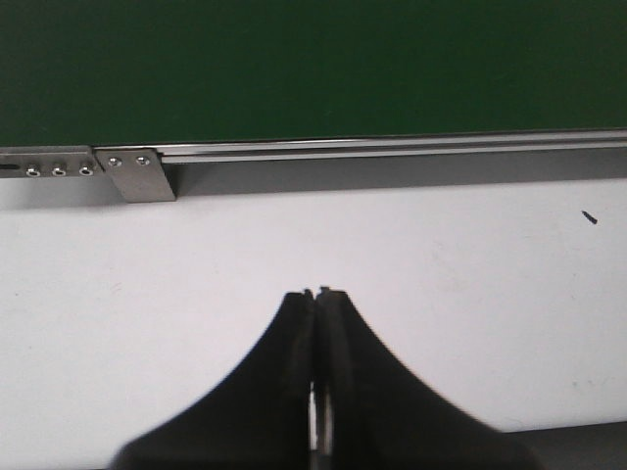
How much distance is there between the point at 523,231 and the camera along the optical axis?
351 mm

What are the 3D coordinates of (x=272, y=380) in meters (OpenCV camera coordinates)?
(-0.007, 0.027, 0.077)

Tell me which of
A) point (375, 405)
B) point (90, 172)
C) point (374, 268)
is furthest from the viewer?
point (374, 268)

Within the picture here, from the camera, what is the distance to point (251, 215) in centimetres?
34.1

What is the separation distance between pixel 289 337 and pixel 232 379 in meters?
0.019

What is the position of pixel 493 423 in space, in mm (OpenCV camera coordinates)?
(110, 129, 298)

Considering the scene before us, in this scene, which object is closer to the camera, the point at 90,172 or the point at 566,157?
the point at 90,172

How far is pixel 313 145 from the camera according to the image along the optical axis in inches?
11.47

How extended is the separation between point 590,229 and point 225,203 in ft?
0.875

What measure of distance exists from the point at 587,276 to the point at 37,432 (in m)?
0.365

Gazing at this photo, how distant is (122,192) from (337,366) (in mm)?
276

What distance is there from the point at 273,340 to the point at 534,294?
28.8 centimetres

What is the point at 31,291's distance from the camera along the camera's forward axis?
309 mm

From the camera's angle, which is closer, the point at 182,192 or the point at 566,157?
the point at 182,192

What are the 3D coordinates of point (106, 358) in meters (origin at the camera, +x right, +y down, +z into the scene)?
(-0.127, 0.089, 0.296)

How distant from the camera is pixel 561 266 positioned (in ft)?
1.122

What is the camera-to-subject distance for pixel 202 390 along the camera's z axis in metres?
0.292

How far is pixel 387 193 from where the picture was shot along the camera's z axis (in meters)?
0.356

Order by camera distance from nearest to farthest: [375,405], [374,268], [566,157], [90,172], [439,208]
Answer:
1. [375,405]
2. [90,172]
3. [374,268]
4. [439,208]
5. [566,157]

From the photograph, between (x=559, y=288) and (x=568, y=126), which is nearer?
(x=568, y=126)

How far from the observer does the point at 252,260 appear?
1.077 feet

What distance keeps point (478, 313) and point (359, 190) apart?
0.389 feet

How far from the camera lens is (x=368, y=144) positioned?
0.295 metres
